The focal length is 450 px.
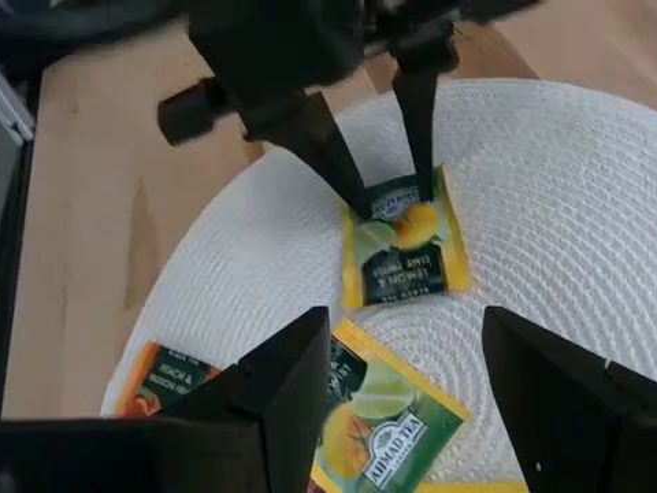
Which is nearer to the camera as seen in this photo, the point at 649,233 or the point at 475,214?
the point at 649,233

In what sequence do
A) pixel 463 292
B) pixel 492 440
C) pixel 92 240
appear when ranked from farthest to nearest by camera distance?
pixel 92 240 → pixel 463 292 → pixel 492 440

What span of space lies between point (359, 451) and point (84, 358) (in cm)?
20.0

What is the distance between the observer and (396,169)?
25.5cm

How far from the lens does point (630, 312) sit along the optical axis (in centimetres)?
17.4

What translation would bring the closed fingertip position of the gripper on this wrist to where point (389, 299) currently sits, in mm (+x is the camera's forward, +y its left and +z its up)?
(113, -9, -7)

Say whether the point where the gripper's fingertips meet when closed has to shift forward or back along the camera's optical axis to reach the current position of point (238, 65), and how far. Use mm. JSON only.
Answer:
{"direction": "forward", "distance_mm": 42}

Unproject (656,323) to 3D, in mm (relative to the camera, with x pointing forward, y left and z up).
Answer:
(168, -134, -32)

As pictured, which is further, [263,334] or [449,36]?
[263,334]

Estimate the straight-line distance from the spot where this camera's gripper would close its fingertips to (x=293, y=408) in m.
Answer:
0.045

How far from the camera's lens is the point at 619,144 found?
205 millimetres

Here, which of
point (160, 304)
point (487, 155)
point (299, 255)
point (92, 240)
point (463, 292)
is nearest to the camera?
point (463, 292)

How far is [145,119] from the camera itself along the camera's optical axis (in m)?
0.391

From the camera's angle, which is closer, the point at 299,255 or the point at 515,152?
the point at 515,152

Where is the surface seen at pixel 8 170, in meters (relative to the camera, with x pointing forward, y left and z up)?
(0.449, 0.301, 0.072)

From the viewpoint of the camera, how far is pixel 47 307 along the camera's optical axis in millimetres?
336

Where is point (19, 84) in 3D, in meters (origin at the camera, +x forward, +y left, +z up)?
(0.508, 0.330, 0.175)

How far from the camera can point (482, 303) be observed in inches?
7.95

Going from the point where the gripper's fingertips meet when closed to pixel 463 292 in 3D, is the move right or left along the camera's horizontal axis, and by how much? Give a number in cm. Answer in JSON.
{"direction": "right", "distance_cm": 4.3}

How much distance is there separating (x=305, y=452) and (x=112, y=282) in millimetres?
276

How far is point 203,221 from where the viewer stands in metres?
0.306

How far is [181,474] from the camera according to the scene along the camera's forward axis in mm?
40

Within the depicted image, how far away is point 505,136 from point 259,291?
0.163 meters

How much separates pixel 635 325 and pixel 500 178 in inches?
3.73

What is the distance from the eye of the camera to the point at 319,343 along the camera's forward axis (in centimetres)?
8.9

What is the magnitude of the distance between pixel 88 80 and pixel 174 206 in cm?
23.5

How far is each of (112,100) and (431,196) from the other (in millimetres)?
338
